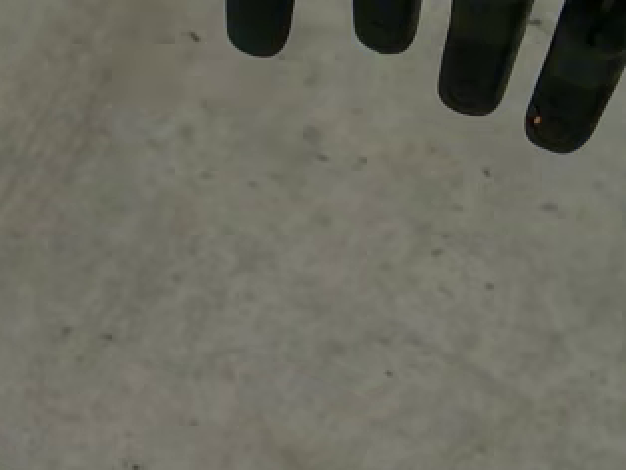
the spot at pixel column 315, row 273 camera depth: 26.2in
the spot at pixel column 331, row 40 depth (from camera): 26.3in
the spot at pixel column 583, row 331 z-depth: 25.9in
